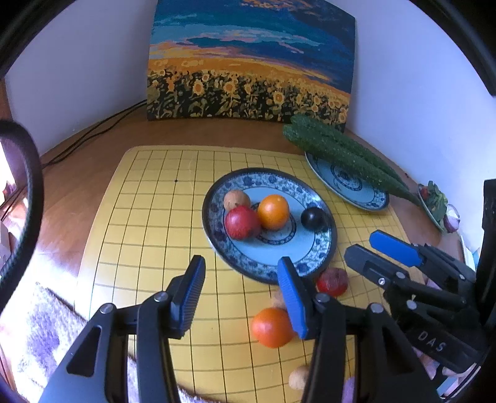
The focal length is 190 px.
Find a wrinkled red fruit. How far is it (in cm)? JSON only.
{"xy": [332, 281], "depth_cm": 14.5}
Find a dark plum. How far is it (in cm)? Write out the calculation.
Position in the image: (313, 218)
Edges: (312, 206), (315, 232)
Size in pixels = √((315 - 312)² + (232 - 206)²) = 26 px
Physical size ≈ 2.8 cm
Depth = focal length · physical size / size in pixels = 190 · 2.8 / 26 = 20.5 cm
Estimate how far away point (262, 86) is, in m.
0.333
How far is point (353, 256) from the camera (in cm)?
12.0
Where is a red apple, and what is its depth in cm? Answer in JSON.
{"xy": [242, 222], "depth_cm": 16.1}
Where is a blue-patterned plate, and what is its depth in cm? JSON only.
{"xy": [322, 248], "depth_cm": 18.5}
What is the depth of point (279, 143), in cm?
32.5
